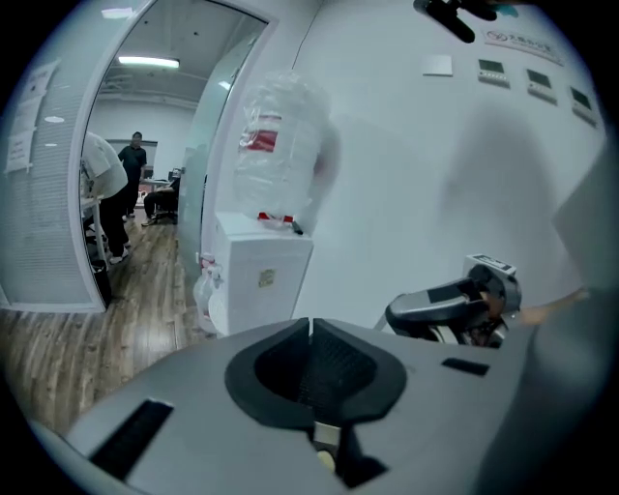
How far is the surface at (340, 378) from me, looking through this camera? I need it in millimeters. 71
How far is the white dispenser at pixel (258, 276) from me, looking through this camera? I need it in millimeters. 419
How far is the white wall at pixel (415, 174) from me, looking through this camera? I need it in millimeters. 281
How far is the surface at (423, 143) from me, looking through this camera? I need it in millimeters. 254
How far is the surface at (317, 173) from me, looking through this camera? I need it in millimeters. 499
